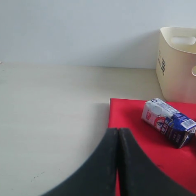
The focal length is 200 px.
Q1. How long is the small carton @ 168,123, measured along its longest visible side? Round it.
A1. Approx. 4 inches

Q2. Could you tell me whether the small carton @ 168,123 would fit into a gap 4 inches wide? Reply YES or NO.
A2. YES

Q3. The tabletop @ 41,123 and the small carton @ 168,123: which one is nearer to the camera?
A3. The small carton

